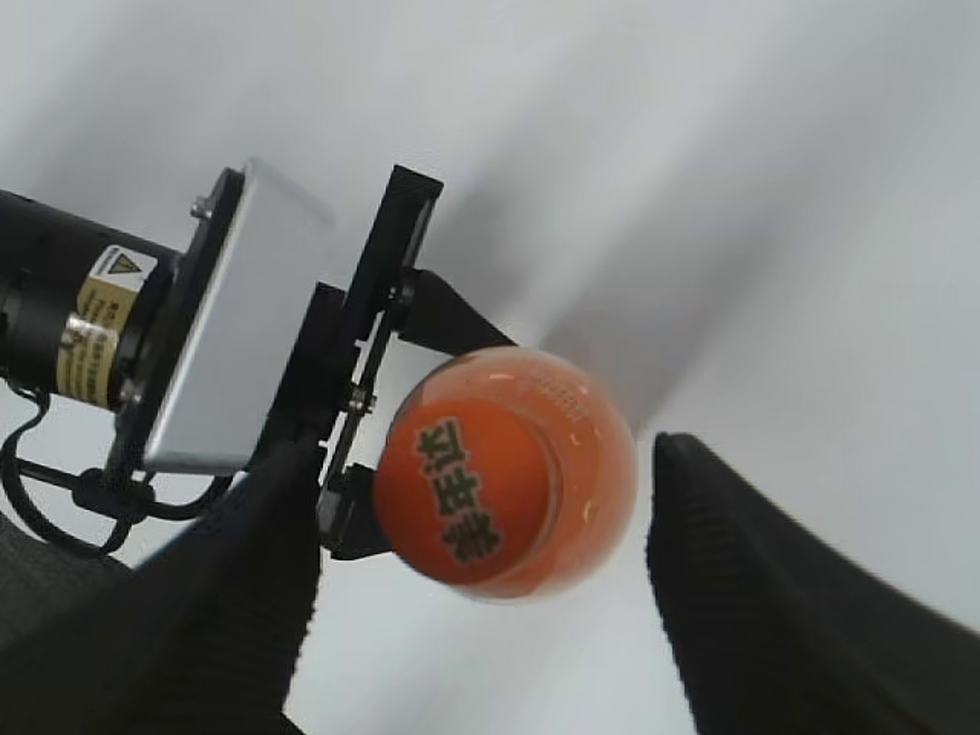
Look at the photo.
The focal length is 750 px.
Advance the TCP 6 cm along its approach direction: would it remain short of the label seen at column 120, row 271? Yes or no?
yes
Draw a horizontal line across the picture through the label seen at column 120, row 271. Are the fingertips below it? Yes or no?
yes
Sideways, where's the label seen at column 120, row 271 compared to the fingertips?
left 0.115 m
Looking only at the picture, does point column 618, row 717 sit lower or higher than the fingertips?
lower
